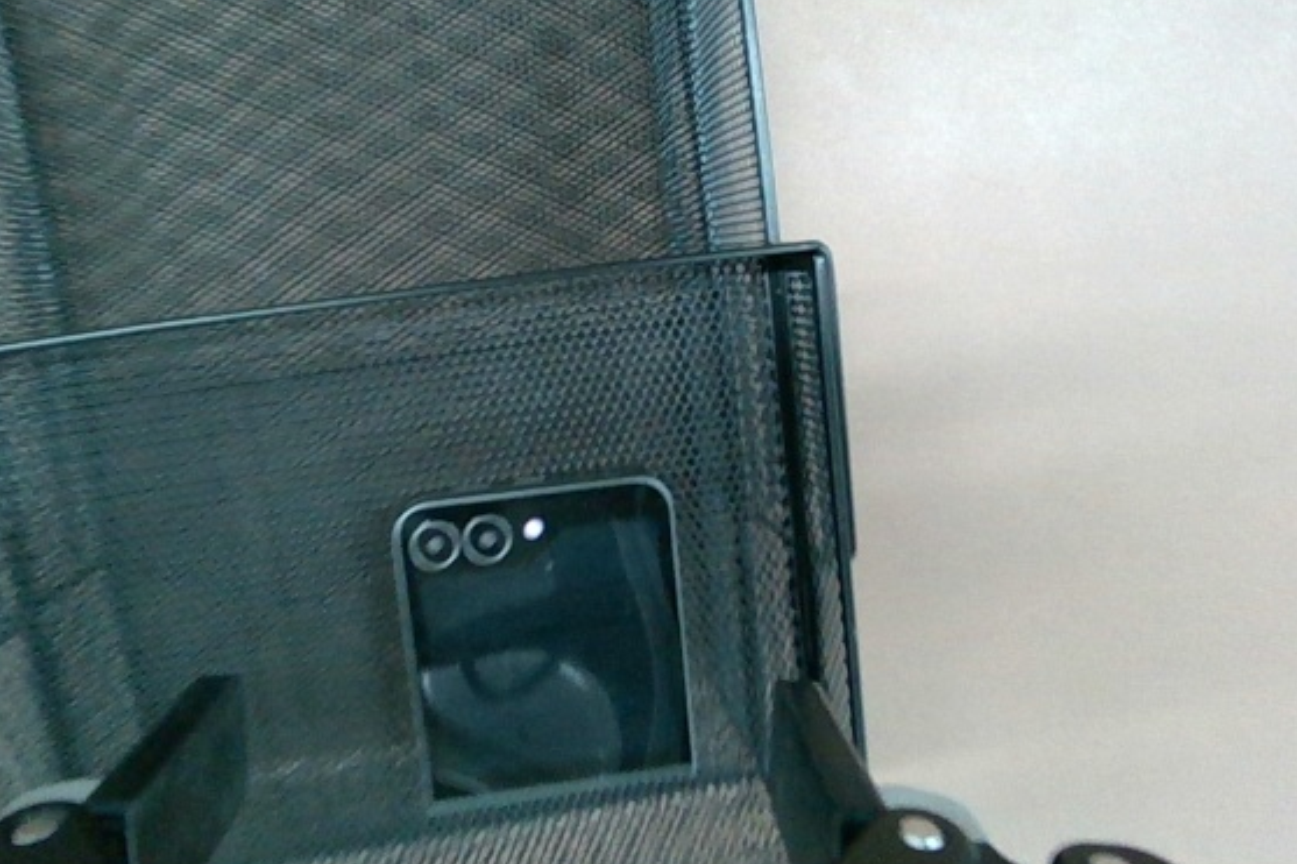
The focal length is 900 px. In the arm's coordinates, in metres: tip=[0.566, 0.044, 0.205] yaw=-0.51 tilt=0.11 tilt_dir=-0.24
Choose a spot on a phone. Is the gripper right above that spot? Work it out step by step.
Phone: at (536, 592)
Spot straight below the gripper: (504, 591)
Offset right in the picture ≈ 0.007 m
Offset up in the picture ≈ -0.001 m
Picture right, in the arm's axes = (cos(yaw), sin(yaw)) = (cos(-0.51), sin(-0.51)) = (0.873, -0.488)
Picture up, in the arm's axes = (-sin(yaw), cos(yaw)) = (0.488, 0.873)
Move = offset right × picture right + offset up × picture up = 0.007 × (0.873, -0.488) + (-0.001) × (0.488, 0.873) = (0.006, -0.004) m
Goal = tip + move = (0.566, 0.044) + (0.006, -0.004) = (0.572, 0.040) m
Length of the move = √(0.006² + (-0.004)²) = 0.007 m
Lined up (within 0.02 m)? 0.007 < 0.02, so yes
